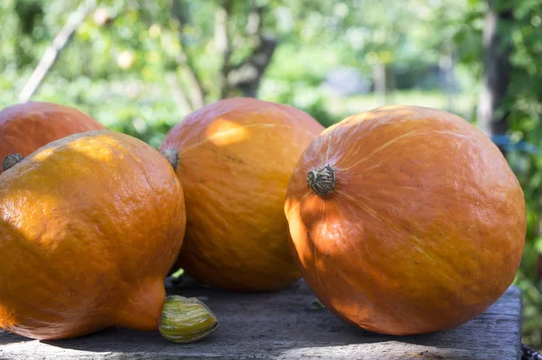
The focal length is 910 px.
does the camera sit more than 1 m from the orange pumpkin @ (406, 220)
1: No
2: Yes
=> 1
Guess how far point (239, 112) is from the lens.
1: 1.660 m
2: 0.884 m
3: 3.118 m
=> 2
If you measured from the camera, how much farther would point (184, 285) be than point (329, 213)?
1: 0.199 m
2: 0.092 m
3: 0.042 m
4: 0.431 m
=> 1
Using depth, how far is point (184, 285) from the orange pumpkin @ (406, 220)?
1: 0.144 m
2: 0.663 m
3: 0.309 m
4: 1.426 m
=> 3
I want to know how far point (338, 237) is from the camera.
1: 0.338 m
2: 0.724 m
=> 2
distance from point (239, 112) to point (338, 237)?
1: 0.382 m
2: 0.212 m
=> 2
